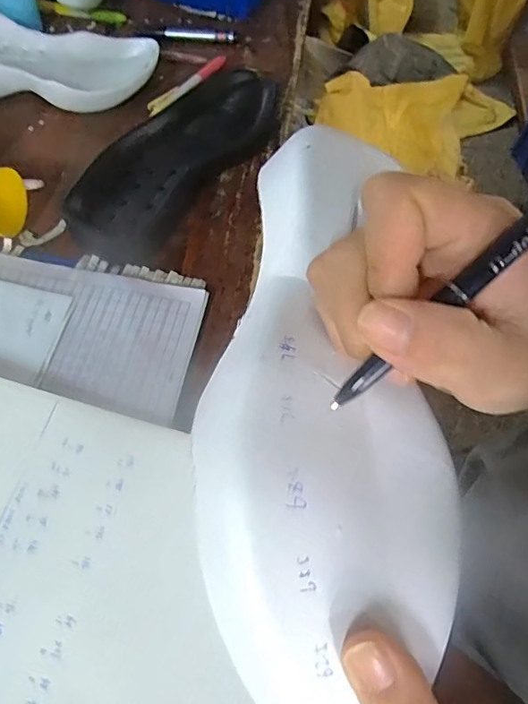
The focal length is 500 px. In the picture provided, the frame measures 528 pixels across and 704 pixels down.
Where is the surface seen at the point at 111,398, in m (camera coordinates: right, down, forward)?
(-0.121, 0.036, 0.395)

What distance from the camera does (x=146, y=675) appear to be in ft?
0.998

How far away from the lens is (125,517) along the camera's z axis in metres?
0.343

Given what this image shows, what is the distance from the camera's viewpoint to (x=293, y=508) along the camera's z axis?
0.166 meters

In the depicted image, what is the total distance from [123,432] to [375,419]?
229mm

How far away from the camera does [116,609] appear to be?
0.318 metres

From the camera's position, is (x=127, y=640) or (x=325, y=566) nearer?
(x=325, y=566)

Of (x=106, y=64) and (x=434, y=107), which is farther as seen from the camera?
(x=434, y=107)

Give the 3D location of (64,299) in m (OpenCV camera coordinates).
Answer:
(-0.175, -0.046, 0.429)

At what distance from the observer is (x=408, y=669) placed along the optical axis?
16.1cm

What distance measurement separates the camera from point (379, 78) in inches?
47.35

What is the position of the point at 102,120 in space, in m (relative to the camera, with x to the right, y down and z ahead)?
(-0.185, -0.265, 0.548)

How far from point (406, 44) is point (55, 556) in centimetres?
127.5

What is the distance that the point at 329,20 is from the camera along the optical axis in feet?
5.475

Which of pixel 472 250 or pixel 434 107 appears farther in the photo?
pixel 434 107

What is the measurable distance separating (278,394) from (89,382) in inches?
10.40

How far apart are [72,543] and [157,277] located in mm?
228

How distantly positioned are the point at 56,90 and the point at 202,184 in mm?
211

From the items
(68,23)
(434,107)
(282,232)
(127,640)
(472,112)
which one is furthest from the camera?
(472,112)

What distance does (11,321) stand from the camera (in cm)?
41.3

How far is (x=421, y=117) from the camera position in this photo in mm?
1209

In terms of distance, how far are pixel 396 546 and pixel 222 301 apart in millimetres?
304

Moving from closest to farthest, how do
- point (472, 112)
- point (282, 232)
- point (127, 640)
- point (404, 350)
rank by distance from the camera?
point (404, 350)
point (282, 232)
point (127, 640)
point (472, 112)
